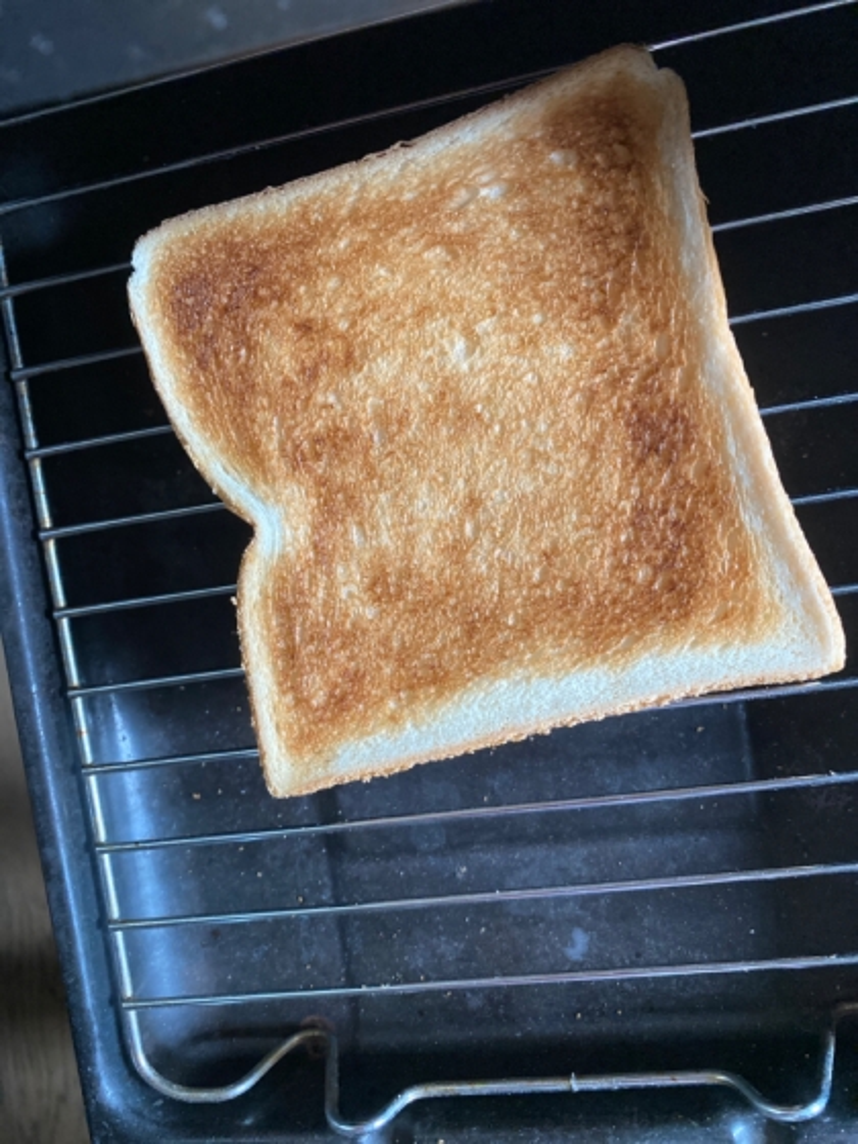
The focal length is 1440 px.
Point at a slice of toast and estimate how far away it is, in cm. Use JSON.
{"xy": [485, 434], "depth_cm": 28.3}
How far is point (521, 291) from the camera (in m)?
0.280
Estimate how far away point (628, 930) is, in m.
0.316
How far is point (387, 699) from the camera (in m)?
0.294
